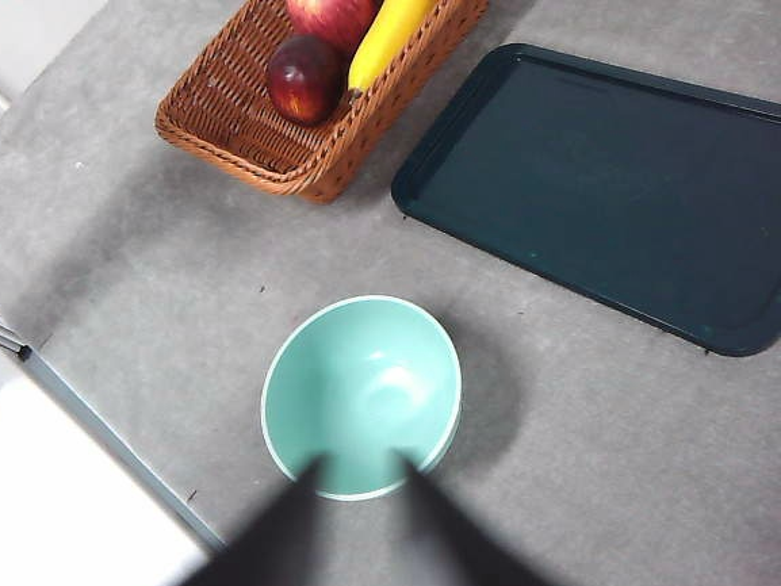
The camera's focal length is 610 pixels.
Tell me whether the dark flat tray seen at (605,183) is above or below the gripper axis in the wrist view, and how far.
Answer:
12 mm up
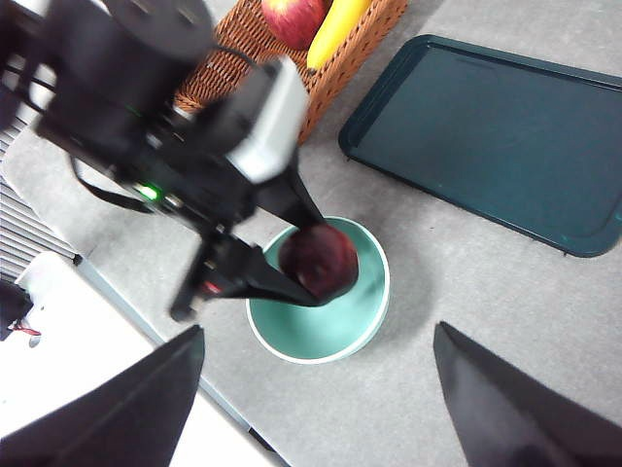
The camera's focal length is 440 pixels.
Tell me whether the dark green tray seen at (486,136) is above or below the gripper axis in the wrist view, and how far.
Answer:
8 mm up
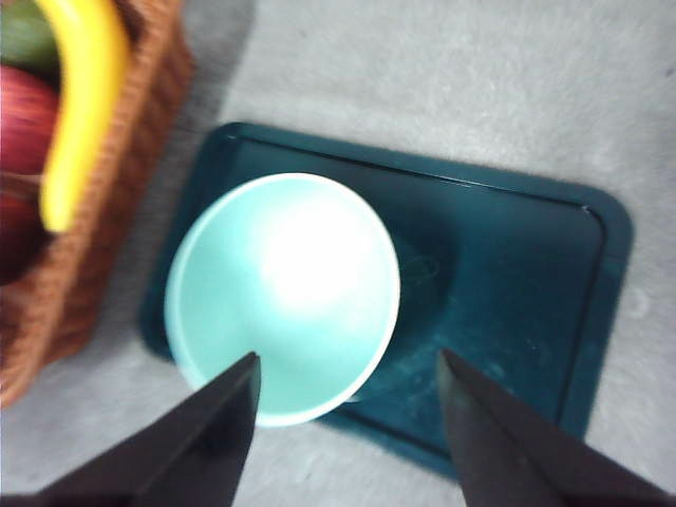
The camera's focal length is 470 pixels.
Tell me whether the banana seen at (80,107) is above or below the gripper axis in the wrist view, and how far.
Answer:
48 mm up
